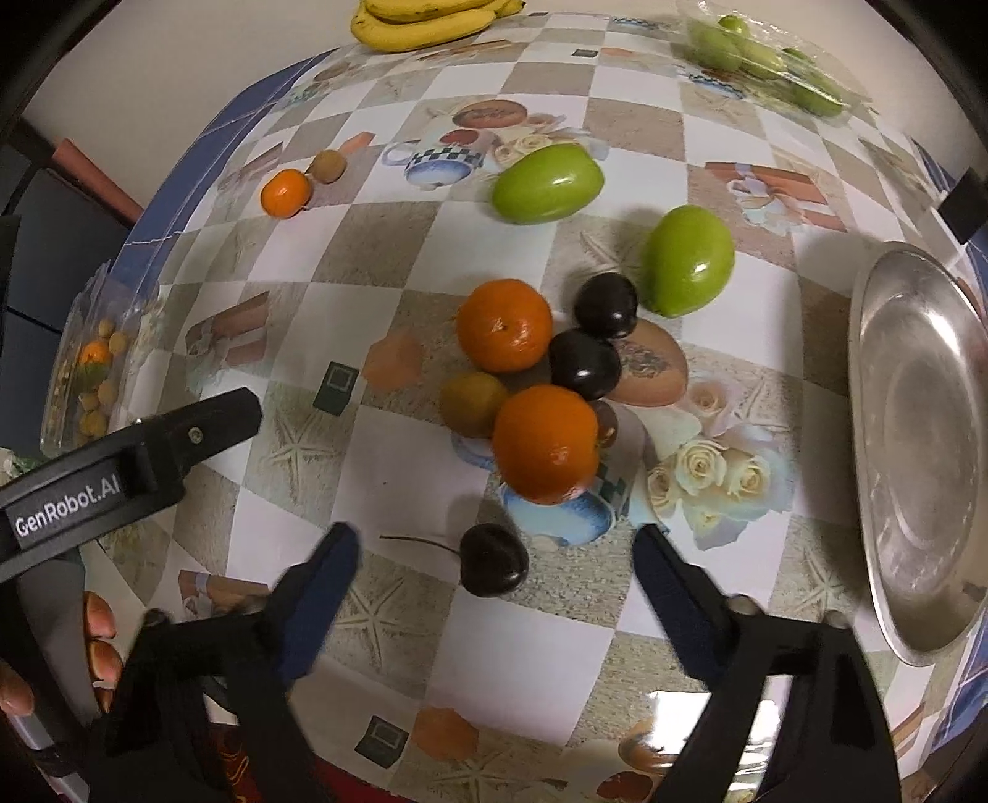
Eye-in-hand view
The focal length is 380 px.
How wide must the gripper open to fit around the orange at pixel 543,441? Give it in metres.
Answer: 0.034 m
